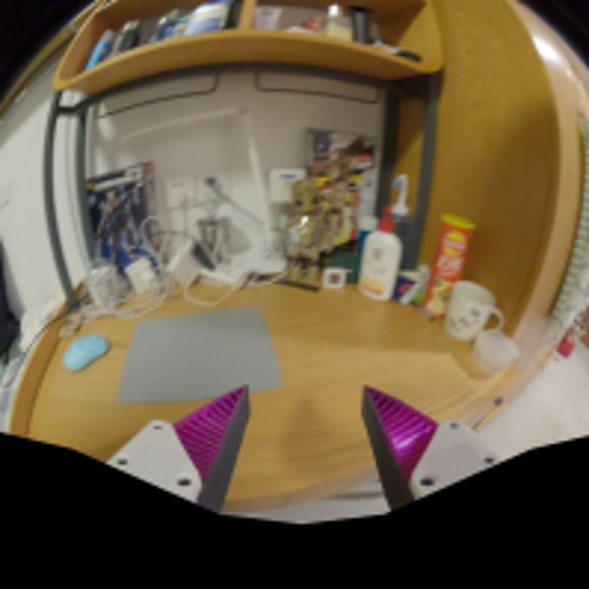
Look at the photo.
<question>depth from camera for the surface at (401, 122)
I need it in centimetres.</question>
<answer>~55.5 centimetres</answer>
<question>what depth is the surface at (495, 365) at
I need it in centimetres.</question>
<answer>~32.7 centimetres</answer>
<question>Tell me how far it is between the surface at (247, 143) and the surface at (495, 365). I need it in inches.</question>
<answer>~28.1 inches</answer>
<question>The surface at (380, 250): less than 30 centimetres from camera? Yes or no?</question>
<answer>no</answer>
